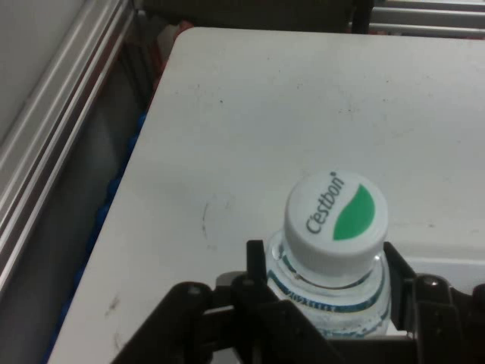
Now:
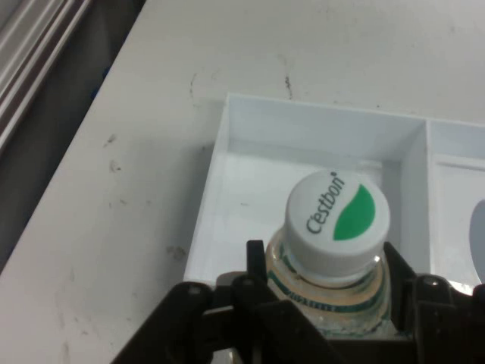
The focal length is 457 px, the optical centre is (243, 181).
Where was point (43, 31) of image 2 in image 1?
[34, 164]
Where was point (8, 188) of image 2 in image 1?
[9, 339]
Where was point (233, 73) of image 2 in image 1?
[250, 201]
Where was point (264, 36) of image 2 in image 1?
[281, 149]
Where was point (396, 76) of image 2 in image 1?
[446, 185]
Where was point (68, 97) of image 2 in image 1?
[71, 215]
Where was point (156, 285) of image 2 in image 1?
out of view
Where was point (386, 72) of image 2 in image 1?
[433, 180]
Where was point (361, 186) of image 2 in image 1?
moved
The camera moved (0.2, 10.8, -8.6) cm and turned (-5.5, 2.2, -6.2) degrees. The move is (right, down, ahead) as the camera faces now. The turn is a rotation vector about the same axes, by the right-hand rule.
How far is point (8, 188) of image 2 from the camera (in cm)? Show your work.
In image 1: (9, 339)
Lens distortion: small
Corrected for the turn = (9, 339) rotated by (5.5, -2.2, 6.2) degrees = (-21, 267)
Disparity in y = 267 − 188 = 79 px
Pixels from centre = 267 − 181 = 86 px
Depth = (focal length × move down − pixels from centre × move ahead) / disparity = (457 × 10.8 − 86 × (-8.6)) / 79 = (4935.6 − (-739.6)) / 79 = 5675.2 / 79 = 71.8 cm
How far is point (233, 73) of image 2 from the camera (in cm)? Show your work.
In image 1: (250, 201)
Lens distortion: small
Corrected for the turn = (250, 201) rotated by (5.5, -2.2, 6.2) degrees = (233, 157)
Disparity in y = 157 − 73 = 84 px
Pixels from centre = 157 − 181 = -24 px
Depth = (focal length × move down − pixels from centre × move ahead) / disparity = (457 × 10.8 − (-24) × (-8.6)) / 84 = (4935.6 − 206.4) / 84 = 4729.2 / 84 = 56.3 cm
